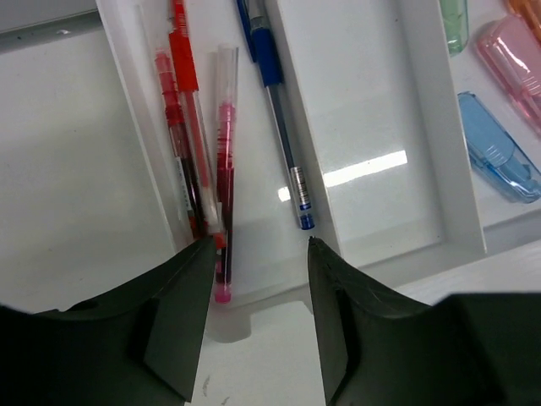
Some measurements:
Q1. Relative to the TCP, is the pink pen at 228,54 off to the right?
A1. Nope.

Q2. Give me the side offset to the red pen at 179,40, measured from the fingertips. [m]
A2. Left by 0.042 m.

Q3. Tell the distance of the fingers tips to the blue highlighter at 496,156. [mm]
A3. Approx. 156 mm.

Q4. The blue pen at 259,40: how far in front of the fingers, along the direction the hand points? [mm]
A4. Approx. 101 mm.

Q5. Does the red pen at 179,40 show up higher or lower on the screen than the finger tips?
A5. Higher.

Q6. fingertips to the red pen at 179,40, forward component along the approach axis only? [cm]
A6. Approx. 9.7 cm.

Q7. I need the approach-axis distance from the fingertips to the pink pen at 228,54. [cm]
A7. Approx. 9.9 cm.

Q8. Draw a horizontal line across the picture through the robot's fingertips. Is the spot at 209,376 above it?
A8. Nope.

